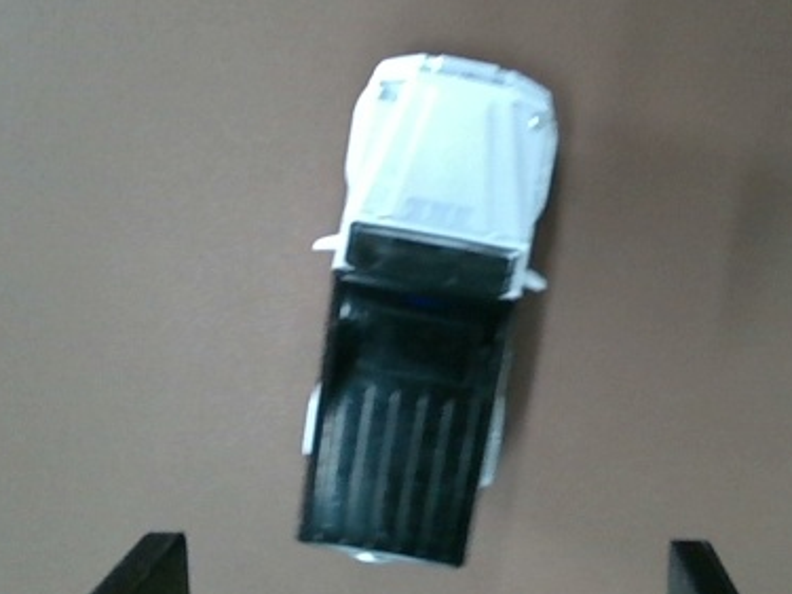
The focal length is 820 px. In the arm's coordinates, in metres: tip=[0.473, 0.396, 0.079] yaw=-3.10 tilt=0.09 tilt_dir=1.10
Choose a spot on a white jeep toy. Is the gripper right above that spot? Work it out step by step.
White jeep toy: pixel (431, 318)
Spot straight below the gripper: (452, 460)
Offset right in the image: about -0.006 m
Offset up in the image: about 0.035 m
Image right, in the arm's axes = (cos(yaw), sin(yaw)) = (cos(-3.10), sin(-3.10)) = (-0.999, -0.042)
Image up, in the arm's axes = (-sin(yaw), cos(yaw)) = (0.042, -0.999)
Move = offset right * image right + offset up * image up = -0.006 * (-0.999, -0.042) + 0.035 * (0.042, -0.999) = (0.007, -0.035) m
Goal = tip + move = (0.473, 0.396) + (0.007, -0.035) = (0.480, 0.361) m
Length of the move = sqrt(0.007^2 + (-0.035)^2) = 0.036 m
Lined up (within 0.02 m)? 0.036 >= 0.02, so no
